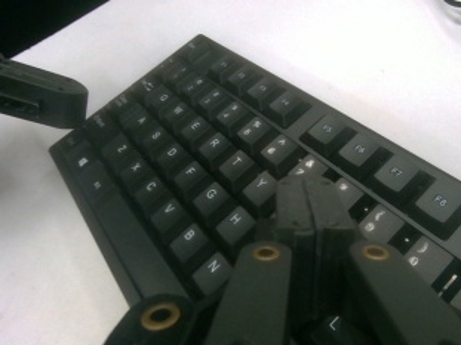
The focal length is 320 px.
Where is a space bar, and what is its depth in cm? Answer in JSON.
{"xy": [153, 277], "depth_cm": 13.3}
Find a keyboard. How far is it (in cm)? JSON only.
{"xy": [175, 160], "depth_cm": 16.3}
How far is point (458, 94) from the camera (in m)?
0.171
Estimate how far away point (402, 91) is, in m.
0.181
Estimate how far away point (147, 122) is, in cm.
18.5
